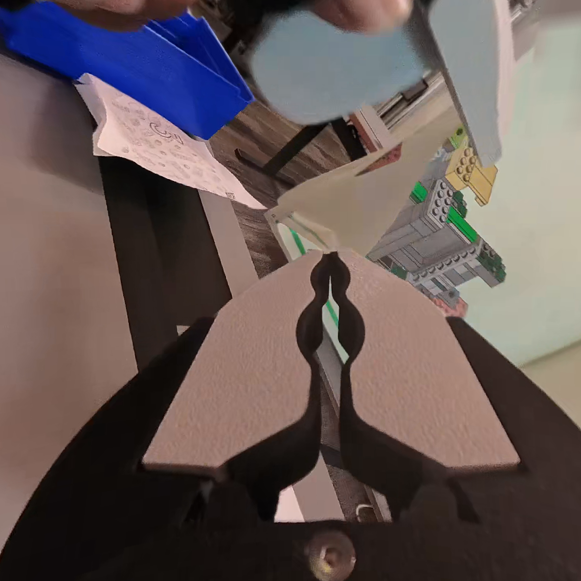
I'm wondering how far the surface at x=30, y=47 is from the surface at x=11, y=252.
0.251 m
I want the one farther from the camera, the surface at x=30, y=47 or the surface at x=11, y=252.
the surface at x=30, y=47
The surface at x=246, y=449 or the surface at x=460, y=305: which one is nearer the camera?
the surface at x=246, y=449
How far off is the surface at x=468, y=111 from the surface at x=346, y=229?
0.177 m
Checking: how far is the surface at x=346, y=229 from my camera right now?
0.269 m
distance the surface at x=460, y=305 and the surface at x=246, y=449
0.188 m
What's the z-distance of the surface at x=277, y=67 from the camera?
0.093 m
